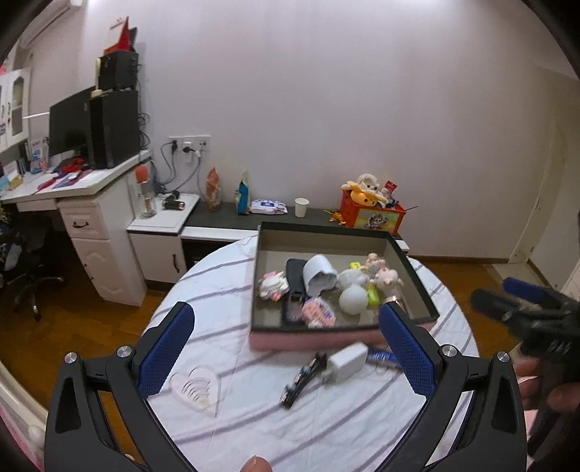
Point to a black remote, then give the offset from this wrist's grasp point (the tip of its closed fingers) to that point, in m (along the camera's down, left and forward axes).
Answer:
(294, 281), offset (0.036, -0.016, 0.231)

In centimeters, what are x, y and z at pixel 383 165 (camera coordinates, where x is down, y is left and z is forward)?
(-44.6, -59.8, 120.6)

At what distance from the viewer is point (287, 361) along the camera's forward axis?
26.1cm

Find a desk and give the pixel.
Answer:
(83, 203)

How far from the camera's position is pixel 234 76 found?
896 mm

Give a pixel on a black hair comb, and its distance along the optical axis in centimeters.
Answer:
[302, 378], 23.5 centimeters

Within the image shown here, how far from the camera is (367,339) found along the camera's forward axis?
0.887 feet

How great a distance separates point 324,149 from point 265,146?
1.068 feet

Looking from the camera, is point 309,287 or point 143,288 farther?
point 143,288

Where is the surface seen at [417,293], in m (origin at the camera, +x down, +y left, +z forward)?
(0.095, -0.231, 0.331)

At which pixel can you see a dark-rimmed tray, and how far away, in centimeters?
(416,287), 33.6 centimeters

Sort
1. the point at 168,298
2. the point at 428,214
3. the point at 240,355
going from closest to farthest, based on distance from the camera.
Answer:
the point at 240,355, the point at 168,298, the point at 428,214

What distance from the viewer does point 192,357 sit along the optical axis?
0.797ft

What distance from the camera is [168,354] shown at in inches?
2.97

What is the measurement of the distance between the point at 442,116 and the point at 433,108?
88mm

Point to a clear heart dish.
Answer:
(195, 387)

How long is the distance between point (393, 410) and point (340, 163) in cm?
120.4

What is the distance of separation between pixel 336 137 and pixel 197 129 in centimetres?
76.4

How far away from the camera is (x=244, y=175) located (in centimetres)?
109.2

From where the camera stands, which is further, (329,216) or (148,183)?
(329,216)

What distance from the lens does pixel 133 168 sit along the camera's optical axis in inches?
36.19

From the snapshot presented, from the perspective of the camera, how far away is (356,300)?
30.9 cm
